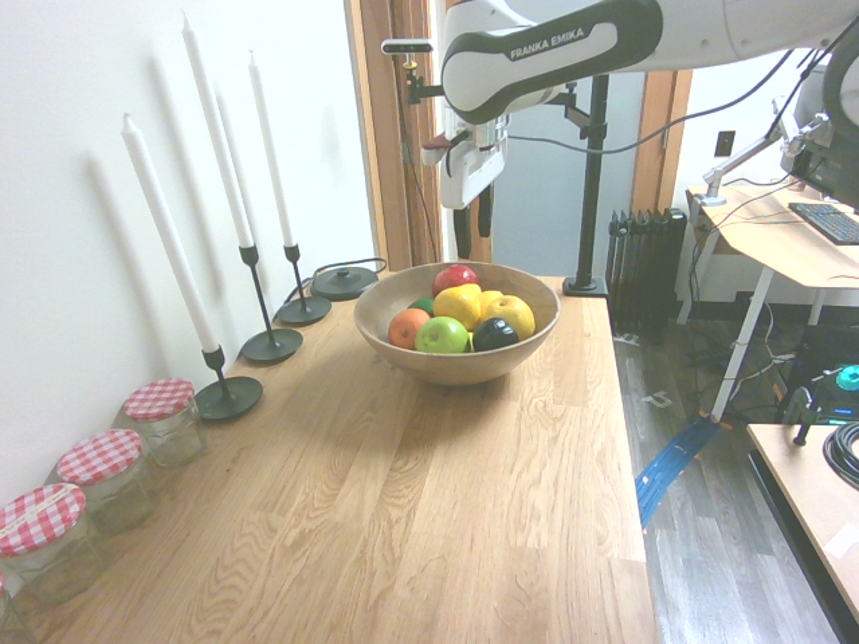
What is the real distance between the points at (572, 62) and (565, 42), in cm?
2.0
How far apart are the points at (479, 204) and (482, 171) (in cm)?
9.8
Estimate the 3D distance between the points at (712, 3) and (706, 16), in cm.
1.0
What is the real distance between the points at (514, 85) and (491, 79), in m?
0.03
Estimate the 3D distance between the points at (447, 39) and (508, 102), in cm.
17.7
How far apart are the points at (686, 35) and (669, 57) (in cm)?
2.2
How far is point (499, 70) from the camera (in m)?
0.57
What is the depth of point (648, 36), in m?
0.49
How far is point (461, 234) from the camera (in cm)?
81.9
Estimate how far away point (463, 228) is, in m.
0.81
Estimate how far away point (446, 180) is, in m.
0.73
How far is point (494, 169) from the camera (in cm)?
83.8
